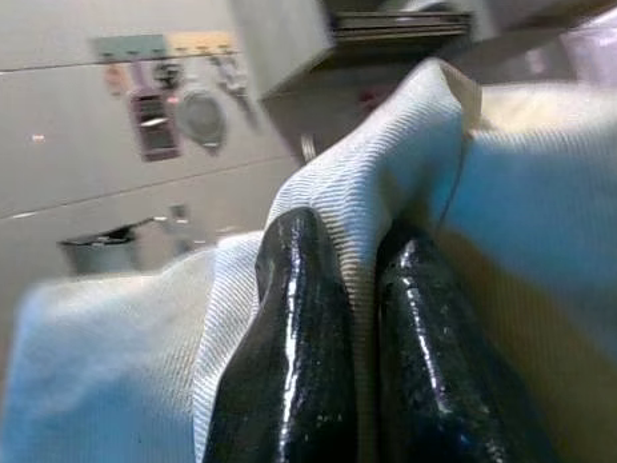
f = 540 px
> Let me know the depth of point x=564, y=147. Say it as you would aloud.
Four inches.
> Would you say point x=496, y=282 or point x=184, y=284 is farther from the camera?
Point x=184, y=284.
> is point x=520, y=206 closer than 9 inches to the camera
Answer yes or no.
Yes.
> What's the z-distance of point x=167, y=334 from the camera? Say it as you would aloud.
Four inches.
